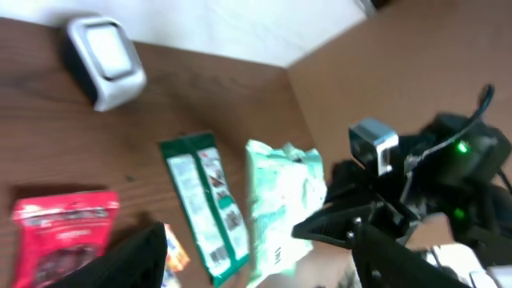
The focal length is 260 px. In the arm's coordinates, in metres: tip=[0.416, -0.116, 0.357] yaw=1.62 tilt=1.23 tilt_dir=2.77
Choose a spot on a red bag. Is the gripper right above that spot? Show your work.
Red bag: at (65, 221)
Spot straight below the gripper: (14, 287)
Gap right in the image ≈ 0.014 m
Gap up in the image ≈ 0.072 m
Image right, in the arm's axes = (cos(yaw), sin(yaw)) = (cos(1.62), sin(1.62)) = (-0.049, 0.999)
Image up, in the arm's axes = (-sin(yaw), cos(yaw)) = (-0.999, -0.049)
Move = gap right × image right + gap up × image up = 0.014 × (-0.049, 0.999) + 0.072 × (-0.999, -0.049) = (-0.073, 0.010) m
New position = tip + move = (0.416, -0.116) + (-0.073, 0.010) = (0.343, -0.106) m
Length of the move = √((-0.073)² + 0.010²) = 0.074 m
Lined up (within 0.02 m)? 0.074 ≥ 0.02, so no
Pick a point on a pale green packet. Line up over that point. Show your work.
Pale green packet: at (286, 190)
Spot straight below the gripper: (14, 287)
Gap right in the image ≈ 0.103 m
Gap up in the image ≈ 0.067 m
Image right, in the arm's axes = (cos(yaw), sin(yaw)) = (cos(1.62), sin(1.62)) = (-0.049, 0.999)
Image up, in the arm's axes = (-sin(yaw), cos(yaw)) = (-0.999, -0.049)
Move = gap right × image right + gap up × image up = 0.103 × (-0.049, 0.999) + 0.067 × (-0.999, -0.049) = (-0.072, 0.100) m
New position = tip + move = (0.416, -0.116) + (-0.072, 0.100) = (0.344, -0.016) m
Length of the move = √((-0.072)² + 0.100²) = 0.123 m
Lined up to begin with (within 0.02 m)? 0.123 ≥ 0.02, so no
